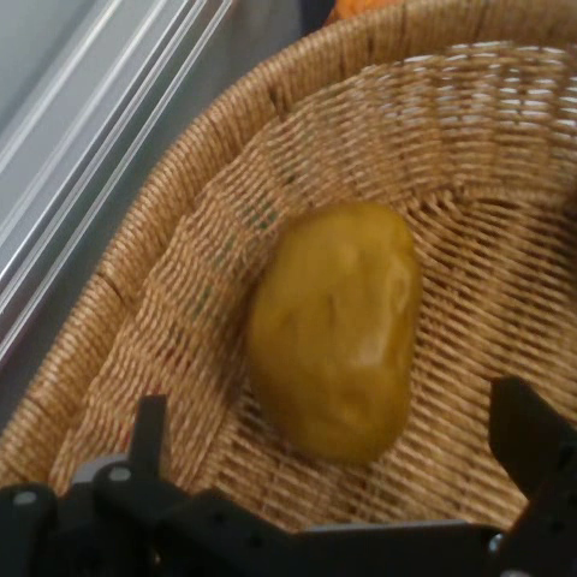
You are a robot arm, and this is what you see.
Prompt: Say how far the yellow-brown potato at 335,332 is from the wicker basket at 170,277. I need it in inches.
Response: I get 2.5 in.

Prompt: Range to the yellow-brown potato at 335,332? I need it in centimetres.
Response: 24.1 cm.

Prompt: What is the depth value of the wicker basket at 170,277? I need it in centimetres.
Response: Estimated at 26.6 cm.

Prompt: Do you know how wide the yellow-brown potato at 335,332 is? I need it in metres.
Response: That'd be about 0.056 m.

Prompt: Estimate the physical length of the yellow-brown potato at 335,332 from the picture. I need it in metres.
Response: My estimate is 0.091 m.

